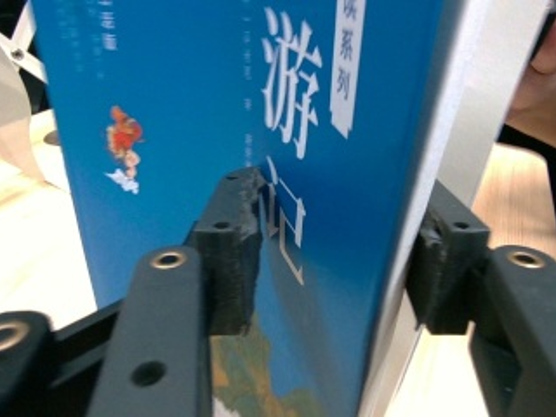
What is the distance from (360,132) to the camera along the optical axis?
0.07 meters

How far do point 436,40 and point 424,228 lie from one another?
3.9 centimetres

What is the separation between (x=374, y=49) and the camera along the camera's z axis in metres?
0.07

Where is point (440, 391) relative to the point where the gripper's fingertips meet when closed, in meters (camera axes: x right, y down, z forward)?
(0.076, 0.102, 0.097)

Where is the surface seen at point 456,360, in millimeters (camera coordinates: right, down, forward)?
(109, 93, 223)

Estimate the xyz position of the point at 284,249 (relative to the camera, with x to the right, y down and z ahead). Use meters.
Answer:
(0.002, 0.012, 0.110)

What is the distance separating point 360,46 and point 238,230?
4.4cm

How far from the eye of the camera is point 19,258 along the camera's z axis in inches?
11.36

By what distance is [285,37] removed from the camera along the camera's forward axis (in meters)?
0.10

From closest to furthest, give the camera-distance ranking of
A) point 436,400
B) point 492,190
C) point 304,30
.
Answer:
point 304,30 → point 436,400 → point 492,190

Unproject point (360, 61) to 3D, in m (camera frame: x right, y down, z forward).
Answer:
(0.016, -0.028, 0.070)

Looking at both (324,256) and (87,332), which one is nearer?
(87,332)

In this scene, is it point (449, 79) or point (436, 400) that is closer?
point (449, 79)

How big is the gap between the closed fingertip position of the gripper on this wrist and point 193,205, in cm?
6.0

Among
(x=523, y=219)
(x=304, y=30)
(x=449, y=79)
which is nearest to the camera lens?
(x=449, y=79)

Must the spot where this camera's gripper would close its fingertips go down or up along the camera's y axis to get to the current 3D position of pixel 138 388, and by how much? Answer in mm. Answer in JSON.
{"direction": "down", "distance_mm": 21}

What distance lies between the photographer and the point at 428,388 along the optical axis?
209 mm

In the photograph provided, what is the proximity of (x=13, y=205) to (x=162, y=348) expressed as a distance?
1.169 ft

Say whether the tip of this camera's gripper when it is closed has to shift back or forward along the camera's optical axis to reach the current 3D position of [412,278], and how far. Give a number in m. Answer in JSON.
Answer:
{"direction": "back", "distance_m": 0.027}

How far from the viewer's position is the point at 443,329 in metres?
0.08

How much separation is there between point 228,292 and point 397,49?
0.06 metres

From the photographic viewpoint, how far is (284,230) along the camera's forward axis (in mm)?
107

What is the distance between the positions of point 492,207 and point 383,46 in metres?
0.34

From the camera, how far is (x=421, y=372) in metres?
0.22

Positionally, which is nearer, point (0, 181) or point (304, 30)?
point (304, 30)

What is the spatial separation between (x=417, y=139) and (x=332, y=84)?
1.07 inches

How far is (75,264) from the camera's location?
28.4 centimetres
